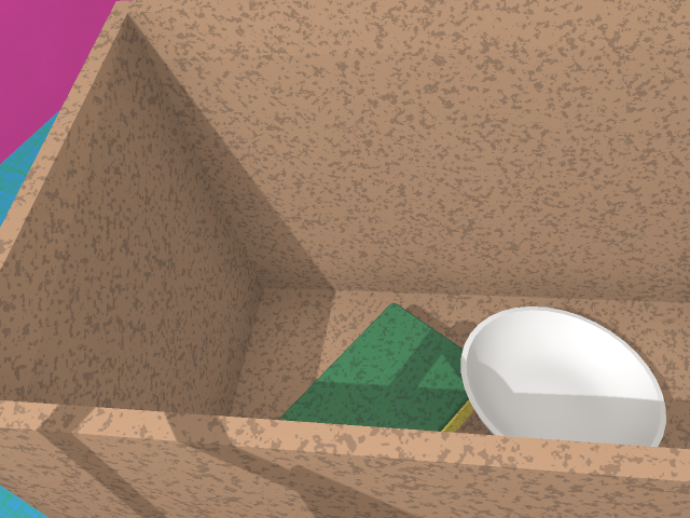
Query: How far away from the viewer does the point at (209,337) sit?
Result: The point at (209,337) sits about 0.451m away.
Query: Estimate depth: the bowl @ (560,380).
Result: About 0.442m from the camera.
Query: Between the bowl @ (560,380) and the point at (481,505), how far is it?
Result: 0.221m or so.
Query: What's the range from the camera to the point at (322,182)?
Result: Approximately 0.432m.
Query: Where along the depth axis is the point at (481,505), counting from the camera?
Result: The depth is 0.235m.
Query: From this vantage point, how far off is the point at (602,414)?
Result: Roughly 0.428m.
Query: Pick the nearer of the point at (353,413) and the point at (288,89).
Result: Should be the point at (288,89).
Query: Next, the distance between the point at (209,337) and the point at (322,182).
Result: roughly 0.106m
